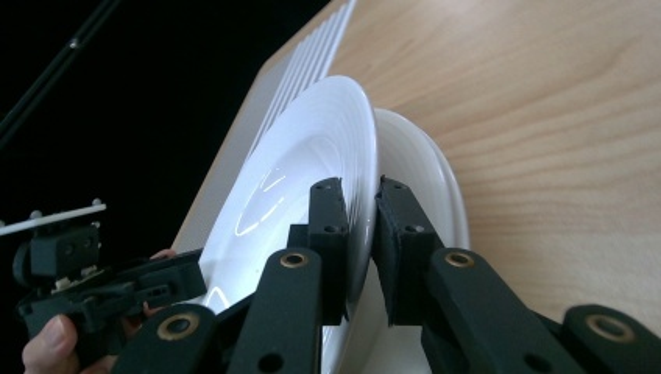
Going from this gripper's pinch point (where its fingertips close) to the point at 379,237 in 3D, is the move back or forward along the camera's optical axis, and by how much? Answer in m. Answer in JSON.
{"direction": "back", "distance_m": 0.024}

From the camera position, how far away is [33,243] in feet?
0.766

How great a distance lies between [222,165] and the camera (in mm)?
574

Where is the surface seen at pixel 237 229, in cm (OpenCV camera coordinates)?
(-6.6, 3.1, 24.2)

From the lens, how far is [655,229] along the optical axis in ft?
0.343

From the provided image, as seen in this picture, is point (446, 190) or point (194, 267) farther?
point (194, 267)

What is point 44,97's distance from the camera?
962 millimetres

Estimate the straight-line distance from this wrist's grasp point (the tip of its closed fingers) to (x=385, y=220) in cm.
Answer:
3.0

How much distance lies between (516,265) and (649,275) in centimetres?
3.8

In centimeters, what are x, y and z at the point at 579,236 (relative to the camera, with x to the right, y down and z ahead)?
(8.8, 1.8, 11.9)

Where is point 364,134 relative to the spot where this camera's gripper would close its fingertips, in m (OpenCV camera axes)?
(0.003, -0.025, 0.007)

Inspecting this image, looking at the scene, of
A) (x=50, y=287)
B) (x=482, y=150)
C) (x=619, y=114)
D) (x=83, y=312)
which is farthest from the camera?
(x=50, y=287)

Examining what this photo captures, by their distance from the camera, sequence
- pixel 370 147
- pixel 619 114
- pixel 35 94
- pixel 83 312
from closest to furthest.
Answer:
pixel 370 147 → pixel 619 114 → pixel 83 312 → pixel 35 94

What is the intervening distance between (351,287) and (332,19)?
1.600 ft

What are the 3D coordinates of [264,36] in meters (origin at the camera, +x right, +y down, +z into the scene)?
(-0.265, -0.607, 1.367)

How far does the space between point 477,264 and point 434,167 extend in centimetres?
8.9

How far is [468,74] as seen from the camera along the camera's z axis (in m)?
0.206

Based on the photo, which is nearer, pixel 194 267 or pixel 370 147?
pixel 370 147

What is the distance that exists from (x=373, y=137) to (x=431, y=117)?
11.9 cm

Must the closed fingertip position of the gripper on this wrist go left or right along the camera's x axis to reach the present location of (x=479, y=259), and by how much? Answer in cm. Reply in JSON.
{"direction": "right", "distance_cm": 2.2}

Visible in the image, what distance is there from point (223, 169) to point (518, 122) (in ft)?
1.555

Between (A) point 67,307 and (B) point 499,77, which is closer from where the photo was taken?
(B) point 499,77

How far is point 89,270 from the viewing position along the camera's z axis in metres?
0.262

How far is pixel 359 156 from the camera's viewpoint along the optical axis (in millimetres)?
120

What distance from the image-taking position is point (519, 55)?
0.181m

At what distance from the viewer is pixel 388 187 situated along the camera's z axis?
98 millimetres

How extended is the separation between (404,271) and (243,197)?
7.32 inches
